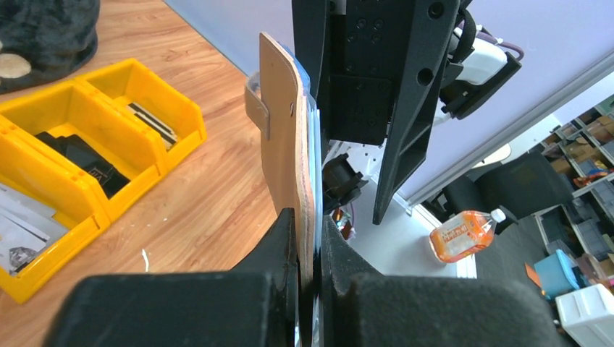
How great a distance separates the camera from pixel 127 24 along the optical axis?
69.6 cm

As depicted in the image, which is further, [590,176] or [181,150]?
[590,176]

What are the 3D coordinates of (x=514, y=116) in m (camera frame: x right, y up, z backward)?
(0.485, 0.146, -0.744)

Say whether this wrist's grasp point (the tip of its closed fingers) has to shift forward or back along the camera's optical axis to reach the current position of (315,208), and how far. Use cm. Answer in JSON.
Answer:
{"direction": "back", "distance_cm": 4.2}

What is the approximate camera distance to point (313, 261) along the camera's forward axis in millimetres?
99

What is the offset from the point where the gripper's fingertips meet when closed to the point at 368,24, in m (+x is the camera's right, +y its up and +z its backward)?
(0.034, 0.108, -0.032)

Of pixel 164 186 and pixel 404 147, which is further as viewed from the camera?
pixel 164 186

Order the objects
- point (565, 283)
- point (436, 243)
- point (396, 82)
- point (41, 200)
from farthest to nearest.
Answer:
1. point (565, 283)
2. point (436, 243)
3. point (41, 200)
4. point (396, 82)

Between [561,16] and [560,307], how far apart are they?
130.69 inches

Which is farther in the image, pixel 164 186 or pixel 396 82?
pixel 164 186

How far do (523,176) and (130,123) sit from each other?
2.558 metres

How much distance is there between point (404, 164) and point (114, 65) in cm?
52.3

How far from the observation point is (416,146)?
0.682 ft

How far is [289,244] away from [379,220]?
3.14 inches

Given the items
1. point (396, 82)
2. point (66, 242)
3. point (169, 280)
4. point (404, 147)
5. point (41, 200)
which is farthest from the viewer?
point (41, 200)

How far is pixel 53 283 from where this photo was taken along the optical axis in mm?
358

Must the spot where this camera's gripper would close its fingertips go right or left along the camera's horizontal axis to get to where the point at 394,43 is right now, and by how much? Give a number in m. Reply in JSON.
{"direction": "right", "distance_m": 0.049}

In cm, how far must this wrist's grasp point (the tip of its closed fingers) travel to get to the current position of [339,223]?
58.3

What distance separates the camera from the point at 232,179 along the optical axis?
608mm

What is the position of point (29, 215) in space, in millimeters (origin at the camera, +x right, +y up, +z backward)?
(-342, -46, -373)

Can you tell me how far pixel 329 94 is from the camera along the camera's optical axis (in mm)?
198

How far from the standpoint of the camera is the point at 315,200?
0.357 ft

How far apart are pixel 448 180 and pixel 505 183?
1787 mm

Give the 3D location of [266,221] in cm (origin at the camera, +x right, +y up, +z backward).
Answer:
(-8.9, -8.6, -59.7)

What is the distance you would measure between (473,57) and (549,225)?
4.980m

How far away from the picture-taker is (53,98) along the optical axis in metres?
0.422

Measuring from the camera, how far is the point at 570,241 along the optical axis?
3.854 m
